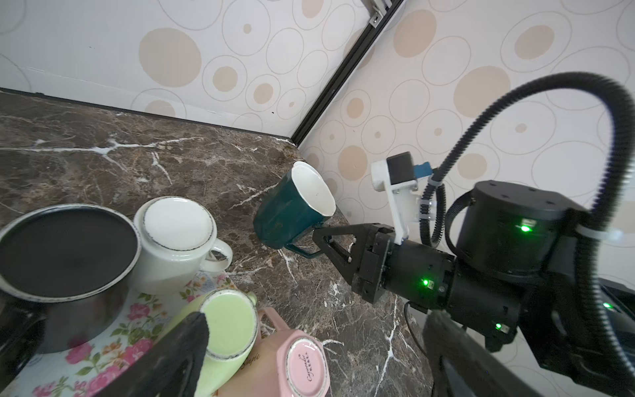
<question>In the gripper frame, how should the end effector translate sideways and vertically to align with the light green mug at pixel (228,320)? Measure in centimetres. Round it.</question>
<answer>8 cm to the left and 9 cm down</answer>
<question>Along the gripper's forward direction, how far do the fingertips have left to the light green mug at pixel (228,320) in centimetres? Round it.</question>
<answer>7 cm</answer>
